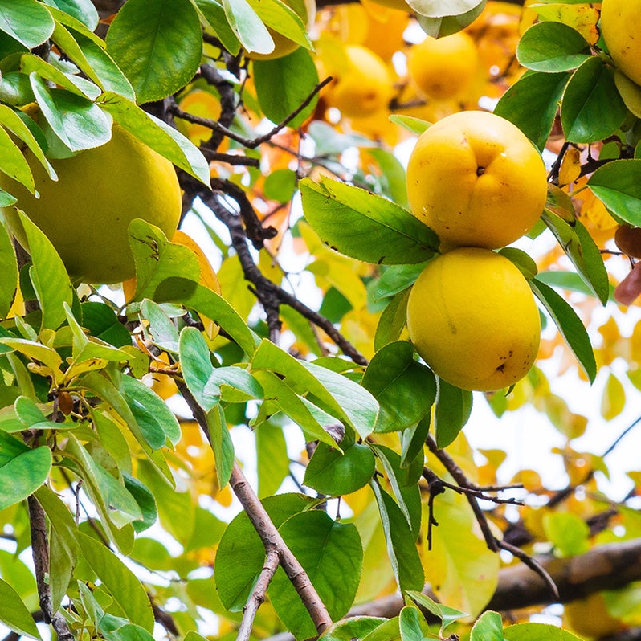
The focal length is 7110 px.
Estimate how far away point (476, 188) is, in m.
3.499
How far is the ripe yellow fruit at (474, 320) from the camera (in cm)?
349.1
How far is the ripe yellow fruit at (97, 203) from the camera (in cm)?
350.7
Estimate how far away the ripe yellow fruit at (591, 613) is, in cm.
459.9
